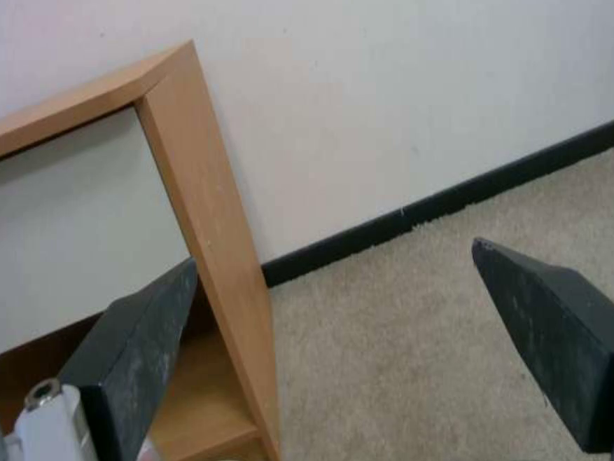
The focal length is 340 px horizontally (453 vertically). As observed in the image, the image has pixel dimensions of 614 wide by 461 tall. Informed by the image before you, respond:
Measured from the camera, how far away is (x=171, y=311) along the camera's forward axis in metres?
0.111

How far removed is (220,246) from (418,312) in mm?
401

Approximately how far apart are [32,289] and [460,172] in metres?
0.849

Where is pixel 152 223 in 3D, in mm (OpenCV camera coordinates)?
(-173, -6, 379)

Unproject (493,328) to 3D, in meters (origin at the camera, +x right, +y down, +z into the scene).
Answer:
(0.328, 0.130, 0.595)

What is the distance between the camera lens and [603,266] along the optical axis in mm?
623

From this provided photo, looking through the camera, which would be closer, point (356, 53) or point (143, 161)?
point (143, 161)

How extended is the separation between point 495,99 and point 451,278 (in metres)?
0.354

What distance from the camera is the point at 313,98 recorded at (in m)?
0.724

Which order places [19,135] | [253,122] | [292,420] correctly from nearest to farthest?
[19,135]
[292,420]
[253,122]

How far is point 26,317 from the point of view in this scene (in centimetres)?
38.5

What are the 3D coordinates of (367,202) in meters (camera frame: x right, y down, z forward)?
(0.148, -0.051, 0.825)

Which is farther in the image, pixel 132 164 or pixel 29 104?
pixel 29 104

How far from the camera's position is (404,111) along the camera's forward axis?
0.768 m

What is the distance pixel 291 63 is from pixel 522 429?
2.019ft

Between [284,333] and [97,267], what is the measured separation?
0.414m

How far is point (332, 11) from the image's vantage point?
0.677 metres

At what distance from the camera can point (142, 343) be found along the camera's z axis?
3.68 inches

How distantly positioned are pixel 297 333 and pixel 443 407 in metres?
0.305

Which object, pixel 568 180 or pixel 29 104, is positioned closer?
pixel 29 104

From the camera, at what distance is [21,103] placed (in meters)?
0.640

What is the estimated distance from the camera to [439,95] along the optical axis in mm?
771

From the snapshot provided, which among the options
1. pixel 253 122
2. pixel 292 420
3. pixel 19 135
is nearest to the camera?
pixel 19 135
